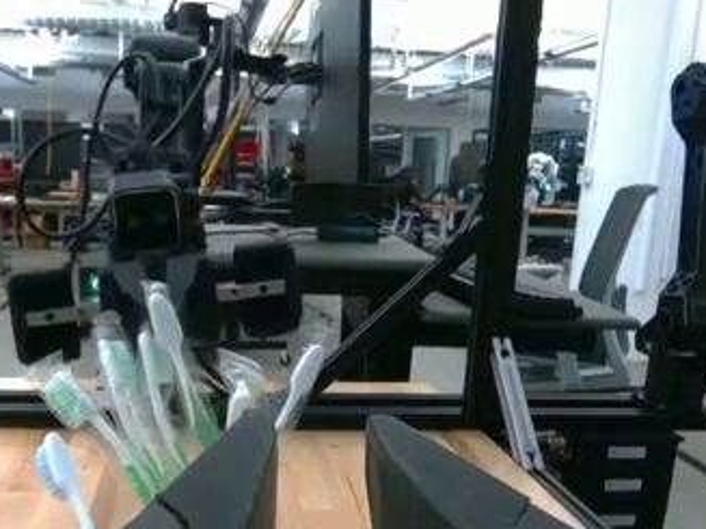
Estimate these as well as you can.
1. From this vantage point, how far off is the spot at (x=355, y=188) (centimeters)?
The depth is 114.7 cm.
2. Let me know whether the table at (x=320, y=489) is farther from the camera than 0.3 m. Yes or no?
yes
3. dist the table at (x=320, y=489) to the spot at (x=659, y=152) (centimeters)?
309.5 cm or so.
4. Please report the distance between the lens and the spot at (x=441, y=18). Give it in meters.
Close to 4.383 m.
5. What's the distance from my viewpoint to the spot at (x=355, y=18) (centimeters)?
Roughly 112.4 cm.
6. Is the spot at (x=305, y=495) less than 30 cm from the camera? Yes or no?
no
